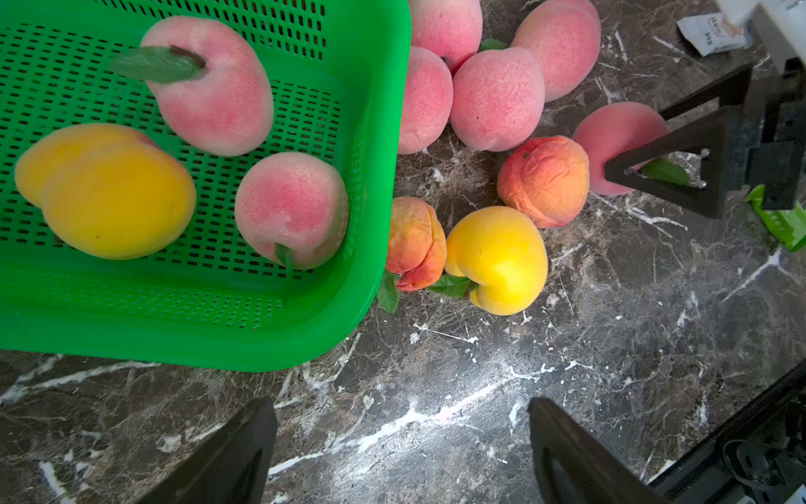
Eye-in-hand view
Of the orange peach @ (418,250) and the orange-red peach @ (625,124), which one is farther from the gripper's fingertips?
Answer: The orange-red peach.
In the picture, would the orange peach @ (418,250) be moved right or left to get to the basket @ (186,305)?
Answer: Left.
When the orange-red peach @ (625,124) is moved to the basket @ (186,305), is the motion up or down in the image?
Answer: Down.
